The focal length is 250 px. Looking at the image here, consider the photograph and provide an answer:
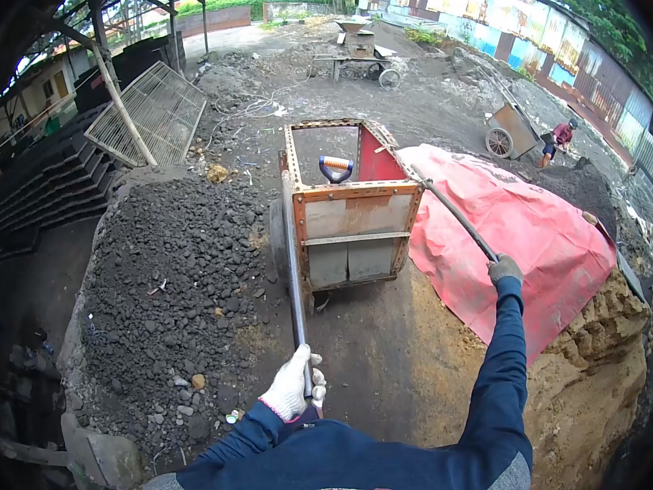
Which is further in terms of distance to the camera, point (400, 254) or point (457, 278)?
point (457, 278)

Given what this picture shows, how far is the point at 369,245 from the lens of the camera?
1098 millimetres

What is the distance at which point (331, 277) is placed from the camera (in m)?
1.20

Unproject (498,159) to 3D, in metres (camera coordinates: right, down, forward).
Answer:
(1.770, -0.875, 2.031)

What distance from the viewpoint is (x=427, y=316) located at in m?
1.54

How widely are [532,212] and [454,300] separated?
93.1cm

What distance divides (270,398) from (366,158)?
1429 millimetres

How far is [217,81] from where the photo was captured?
133.26 inches

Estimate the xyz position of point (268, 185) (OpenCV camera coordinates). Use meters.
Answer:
(-0.548, -0.565, 2.314)

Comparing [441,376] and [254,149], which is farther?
[254,149]

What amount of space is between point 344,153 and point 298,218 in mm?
1961

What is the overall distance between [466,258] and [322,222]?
1.17m

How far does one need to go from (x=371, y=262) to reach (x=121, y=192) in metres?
2.00

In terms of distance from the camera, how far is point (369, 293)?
1.56 m

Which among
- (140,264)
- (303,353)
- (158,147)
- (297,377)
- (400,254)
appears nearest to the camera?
(297,377)

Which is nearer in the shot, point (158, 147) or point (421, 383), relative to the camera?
point (421, 383)

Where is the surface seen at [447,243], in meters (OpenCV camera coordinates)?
(0.870, -0.014, 1.663)

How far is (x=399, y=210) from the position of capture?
0.98 meters

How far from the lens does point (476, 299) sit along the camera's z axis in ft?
4.82

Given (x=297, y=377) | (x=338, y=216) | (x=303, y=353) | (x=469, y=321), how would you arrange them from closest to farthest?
1. (x=297, y=377)
2. (x=303, y=353)
3. (x=338, y=216)
4. (x=469, y=321)

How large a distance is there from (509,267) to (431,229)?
134.2cm

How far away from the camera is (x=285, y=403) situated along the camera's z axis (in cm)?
37.1

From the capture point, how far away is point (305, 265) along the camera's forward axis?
1.12 meters
